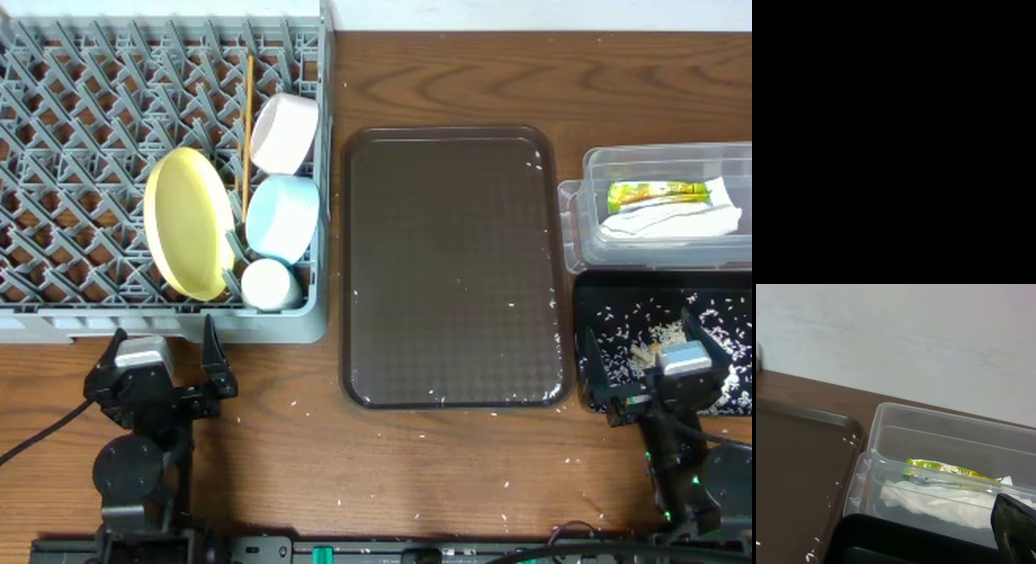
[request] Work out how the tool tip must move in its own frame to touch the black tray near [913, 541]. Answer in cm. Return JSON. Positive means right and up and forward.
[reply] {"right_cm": 4.7, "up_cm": -13.5, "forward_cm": 10.3}
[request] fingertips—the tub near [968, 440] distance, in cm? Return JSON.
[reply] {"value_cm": 29.5}
